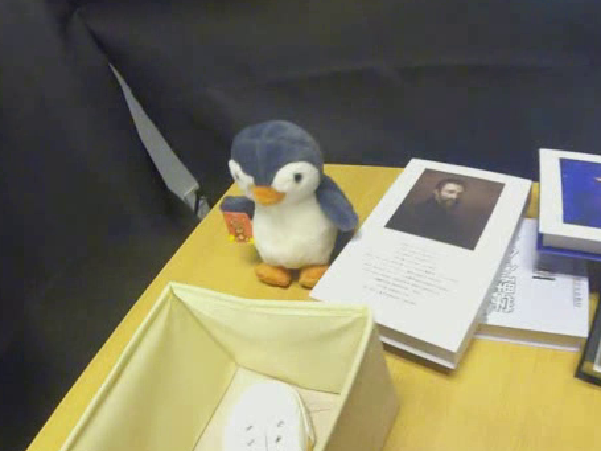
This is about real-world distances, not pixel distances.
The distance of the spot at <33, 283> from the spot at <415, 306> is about 83.2cm.
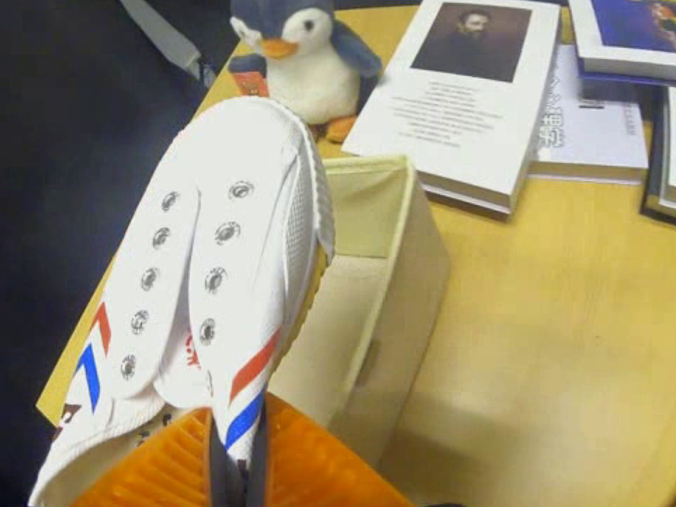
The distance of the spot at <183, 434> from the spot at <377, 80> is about 46.0cm.
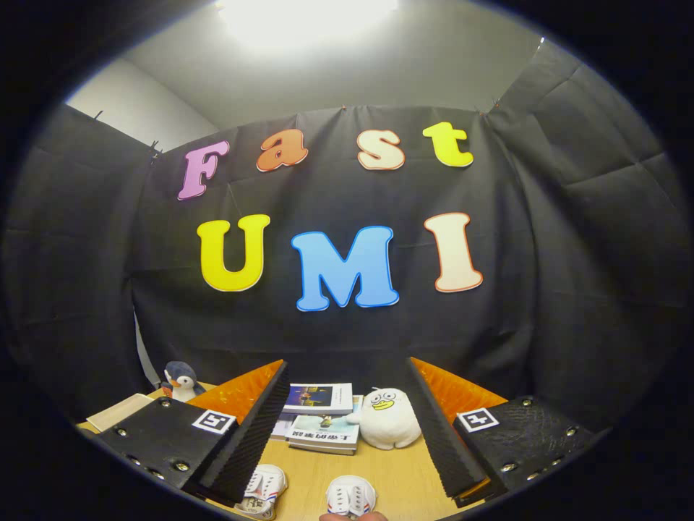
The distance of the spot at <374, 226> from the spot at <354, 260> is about 15.7cm.
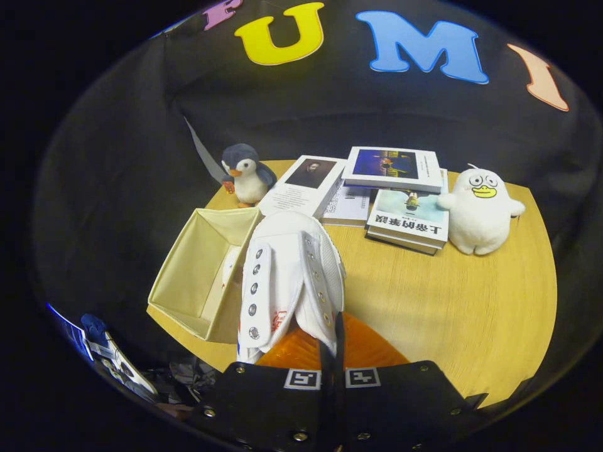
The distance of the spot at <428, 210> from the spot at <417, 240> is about 7.9cm.
